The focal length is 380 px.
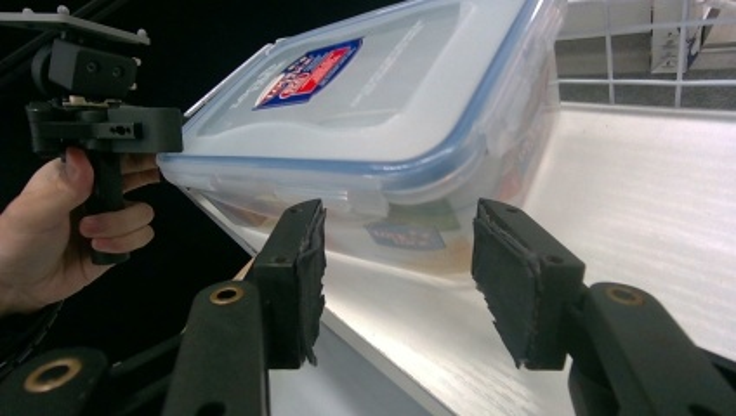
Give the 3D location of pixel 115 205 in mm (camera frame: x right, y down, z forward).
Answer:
(-190, -2, 282)

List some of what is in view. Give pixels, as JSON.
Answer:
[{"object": "box", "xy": [382, 111]}]

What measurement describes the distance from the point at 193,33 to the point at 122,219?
0.99 metres

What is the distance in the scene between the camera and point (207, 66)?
3.690 feet

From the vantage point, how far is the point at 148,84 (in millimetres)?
1045

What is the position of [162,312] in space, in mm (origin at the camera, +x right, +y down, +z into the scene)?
(-680, 350, 1245)

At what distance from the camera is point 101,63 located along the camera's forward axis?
0.26m

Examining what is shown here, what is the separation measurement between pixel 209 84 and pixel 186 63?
0.08 meters

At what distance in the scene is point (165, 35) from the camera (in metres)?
1.03

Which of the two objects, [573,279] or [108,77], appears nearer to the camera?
[573,279]

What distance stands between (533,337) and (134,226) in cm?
30.2

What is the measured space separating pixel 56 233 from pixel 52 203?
2.8cm

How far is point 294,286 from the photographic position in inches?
2.76

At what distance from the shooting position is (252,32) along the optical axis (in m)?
1.17

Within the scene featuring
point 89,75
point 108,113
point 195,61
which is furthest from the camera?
point 195,61

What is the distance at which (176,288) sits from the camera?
1.25 m

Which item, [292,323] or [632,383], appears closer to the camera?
[632,383]

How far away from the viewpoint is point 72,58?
9.68 inches
